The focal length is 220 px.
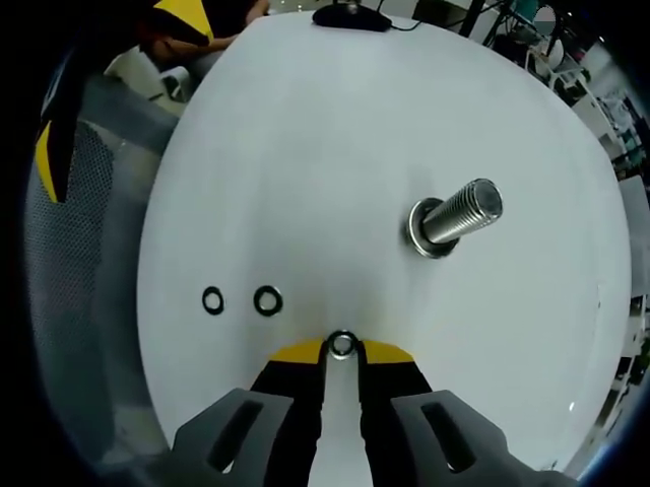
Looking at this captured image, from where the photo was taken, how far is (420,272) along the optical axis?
12.9 cm

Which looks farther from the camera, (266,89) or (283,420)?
(266,89)

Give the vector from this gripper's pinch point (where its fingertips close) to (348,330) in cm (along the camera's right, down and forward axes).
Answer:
(0.6, -1.2, -0.1)

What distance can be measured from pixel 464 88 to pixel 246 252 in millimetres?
276

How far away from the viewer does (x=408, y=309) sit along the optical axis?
12.6 cm

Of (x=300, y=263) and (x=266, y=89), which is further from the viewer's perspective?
(x=266, y=89)

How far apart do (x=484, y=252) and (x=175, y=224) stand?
0.237 m

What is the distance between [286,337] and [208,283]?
65mm

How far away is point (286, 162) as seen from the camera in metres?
0.141

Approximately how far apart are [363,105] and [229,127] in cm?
11.5

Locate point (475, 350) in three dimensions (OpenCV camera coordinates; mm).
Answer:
(105, 76, 120)

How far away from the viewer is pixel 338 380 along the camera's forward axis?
0.119m

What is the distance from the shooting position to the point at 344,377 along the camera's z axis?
0.392 ft

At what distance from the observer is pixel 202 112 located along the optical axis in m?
0.153

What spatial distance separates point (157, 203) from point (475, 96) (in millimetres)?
340

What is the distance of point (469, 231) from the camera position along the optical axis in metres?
0.086

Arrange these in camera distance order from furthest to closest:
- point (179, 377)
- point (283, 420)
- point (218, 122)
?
point (218, 122) → point (179, 377) → point (283, 420)

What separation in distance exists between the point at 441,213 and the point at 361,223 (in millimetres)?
53

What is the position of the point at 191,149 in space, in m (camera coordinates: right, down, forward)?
(-0.125, -0.087, 0.146)

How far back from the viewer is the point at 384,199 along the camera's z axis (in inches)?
5.38

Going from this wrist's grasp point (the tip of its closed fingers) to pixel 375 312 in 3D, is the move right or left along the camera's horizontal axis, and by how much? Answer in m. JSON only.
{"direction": "right", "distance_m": 0.022}

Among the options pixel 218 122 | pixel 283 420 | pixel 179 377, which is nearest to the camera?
pixel 283 420

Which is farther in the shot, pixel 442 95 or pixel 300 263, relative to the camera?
pixel 442 95

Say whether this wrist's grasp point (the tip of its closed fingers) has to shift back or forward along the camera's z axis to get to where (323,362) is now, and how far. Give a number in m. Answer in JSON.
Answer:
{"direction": "back", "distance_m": 0.037}

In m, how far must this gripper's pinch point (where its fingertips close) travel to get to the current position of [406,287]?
0.056

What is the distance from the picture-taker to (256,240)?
13.3cm

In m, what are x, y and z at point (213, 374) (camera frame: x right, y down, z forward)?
(-0.086, 0.092, 0.118)
